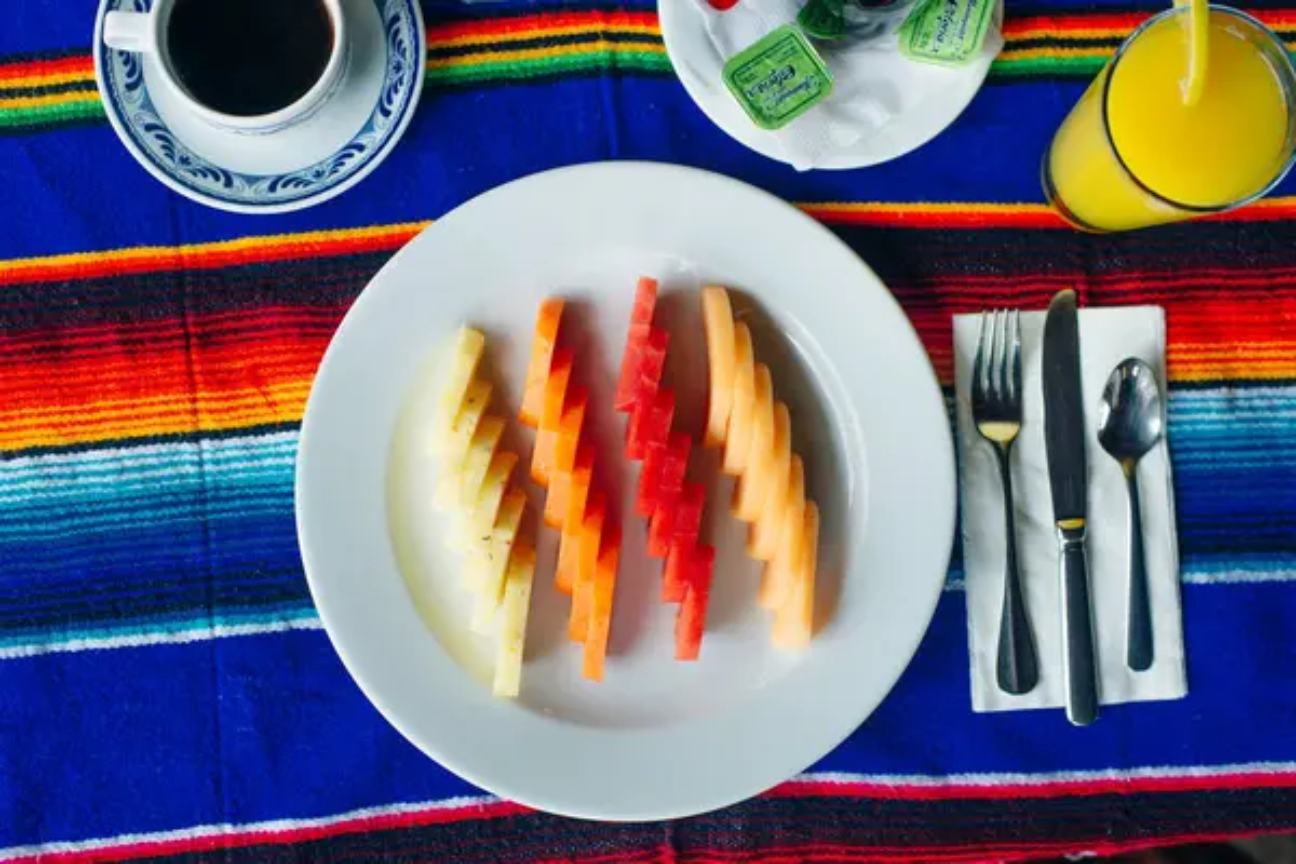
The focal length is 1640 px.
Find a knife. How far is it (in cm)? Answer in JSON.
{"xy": [1070, 493], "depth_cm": 79.1}
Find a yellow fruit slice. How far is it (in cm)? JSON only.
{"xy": [718, 361], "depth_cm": 77.6}
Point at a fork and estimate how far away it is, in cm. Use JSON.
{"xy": [1003, 437], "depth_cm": 79.7}
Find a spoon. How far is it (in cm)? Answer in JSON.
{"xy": [1128, 448], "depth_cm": 79.7}
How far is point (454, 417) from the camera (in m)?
0.777
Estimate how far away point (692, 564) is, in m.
0.781
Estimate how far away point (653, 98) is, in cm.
81.1
